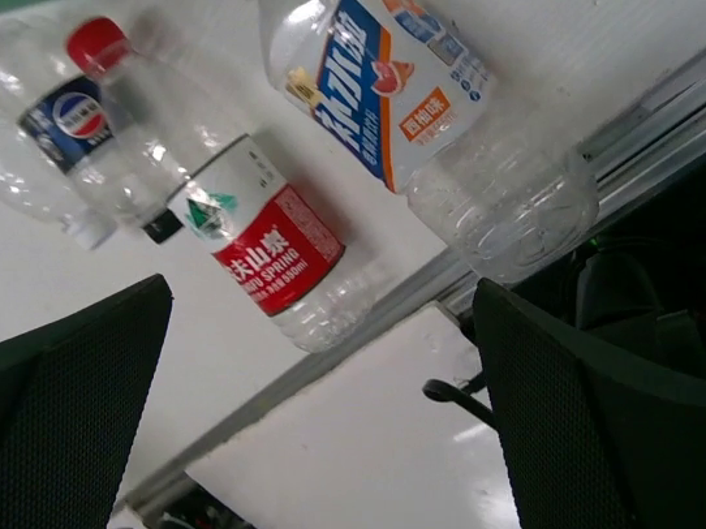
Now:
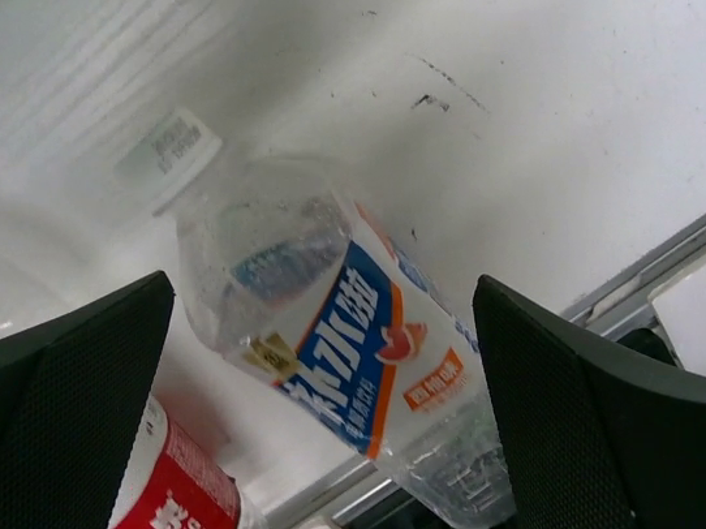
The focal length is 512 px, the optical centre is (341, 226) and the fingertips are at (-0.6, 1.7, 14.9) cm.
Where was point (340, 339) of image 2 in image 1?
[344, 73]
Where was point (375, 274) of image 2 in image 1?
[364, 17]
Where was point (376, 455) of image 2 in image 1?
[393, 182]
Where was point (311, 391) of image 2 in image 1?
[333, 118]
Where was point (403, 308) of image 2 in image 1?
[391, 48]
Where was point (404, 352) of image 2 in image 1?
[393, 86]
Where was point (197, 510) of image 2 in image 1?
[297, 245]
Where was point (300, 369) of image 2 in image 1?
[322, 98]
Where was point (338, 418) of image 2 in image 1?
[356, 145]
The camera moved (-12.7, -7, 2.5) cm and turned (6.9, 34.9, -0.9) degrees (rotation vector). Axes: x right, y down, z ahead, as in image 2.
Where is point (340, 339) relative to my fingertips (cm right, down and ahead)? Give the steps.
Match in image 1: (344, 73)
Lens distortion: small
With the camera's turn undone = (344, 73) rotated by (-6.9, -34.9, 0.9) degrees = (-3, 113)
Parallax in x = -3 - 340 = -343 px
Pixels from centre = -3 - 341 = -344 px
Depth = (focal length * move right - pixels from centre * move ahead) / parallax = (512 * (-12.7) - (-344) * 2.5) / (-343) = (-6502.4 - (-860)) / (-343) = -5642.4 / (-343) = 16.5 cm
Right of the camera = (x - centre x) * depth / focal length = (340 - 341) * 16.5 / 512 = 0.0 cm
Down from the camera = (y - centre y) * depth / focal length = (339 - 226) * 16.5 / 512 = 3.6 cm
From the fingertips = (right, down, depth) - fingertips = (0.0, 3.6, 16.5) - (-0.6, 1.7, 14.9) = (0.6, 1.9, 1.6) cm
Would the fingertips close on that exact spot? no
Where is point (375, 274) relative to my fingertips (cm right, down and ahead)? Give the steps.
Match in image 1: (364, 17)
Lens distortion: small
With the camera's turn undone = (364, 17) rotated by (-6.9, -34.9, 0.9) degrees = (27, 56)
Parallax in x = 27 - 375 = -348 px
Pixels from centre = 27 - 341 = -314 px
Depth = (focal length * move right - pixels from centre * move ahead) / parallax = (512 * (-12.7) - (-314) * 2.5) / (-348) = (-6502.4 - (-785)) / (-348) = -5717.4 / (-348) = 16.4 cm
Right of the camera = (x - centre x) * depth / focal length = (375 - 341) * 16.4 / 512 = 1.1 cm
Down from the camera = (y - centre y) * depth / focal length = (274 - 226) * 16.4 / 512 = 1.5 cm
From the fingertips = (right, down, depth) - fingertips = (1.1, 1.5, 16.4) - (-0.6, 1.7, 14.9) = (1.7, -0.2, 1.5) cm
Would the fingertips close on that exact spot? maybe
